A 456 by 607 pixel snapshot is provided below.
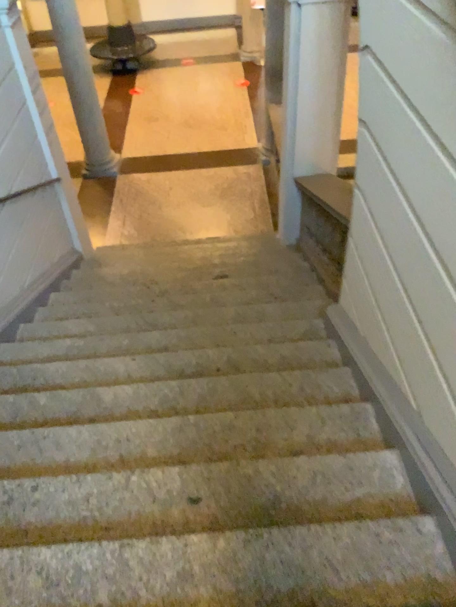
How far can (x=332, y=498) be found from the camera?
191 centimetres

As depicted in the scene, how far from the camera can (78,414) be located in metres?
2.59

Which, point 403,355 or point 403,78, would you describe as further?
point 403,355

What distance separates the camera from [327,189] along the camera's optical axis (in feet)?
13.4

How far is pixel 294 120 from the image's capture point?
4523 millimetres

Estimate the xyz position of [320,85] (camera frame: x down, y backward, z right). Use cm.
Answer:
(-179, -431, 79)

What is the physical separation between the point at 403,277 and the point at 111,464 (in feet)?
4.75

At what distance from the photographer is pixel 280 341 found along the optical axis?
10.7 ft

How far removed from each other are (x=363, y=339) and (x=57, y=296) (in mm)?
2786

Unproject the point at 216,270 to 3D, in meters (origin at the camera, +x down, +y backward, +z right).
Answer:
(-0.26, -4.86, -0.10)

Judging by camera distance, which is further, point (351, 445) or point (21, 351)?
point (21, 351)

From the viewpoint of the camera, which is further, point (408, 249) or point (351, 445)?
point (351, 445)

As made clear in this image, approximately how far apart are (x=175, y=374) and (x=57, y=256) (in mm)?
2237

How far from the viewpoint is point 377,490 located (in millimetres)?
1921

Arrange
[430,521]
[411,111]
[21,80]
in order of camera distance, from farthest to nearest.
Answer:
[21,80] > [411,111] > [430,521]

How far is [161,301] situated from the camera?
162 inches

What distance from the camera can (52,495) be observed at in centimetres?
200

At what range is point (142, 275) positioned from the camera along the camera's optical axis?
15.9 ft

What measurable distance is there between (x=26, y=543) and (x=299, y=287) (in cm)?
295

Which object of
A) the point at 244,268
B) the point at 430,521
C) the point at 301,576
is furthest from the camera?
the point at 244,268

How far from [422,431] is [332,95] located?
11.1ft

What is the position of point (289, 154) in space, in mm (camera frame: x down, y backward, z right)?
(-1333, -4742, 585)

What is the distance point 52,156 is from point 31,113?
497 mm
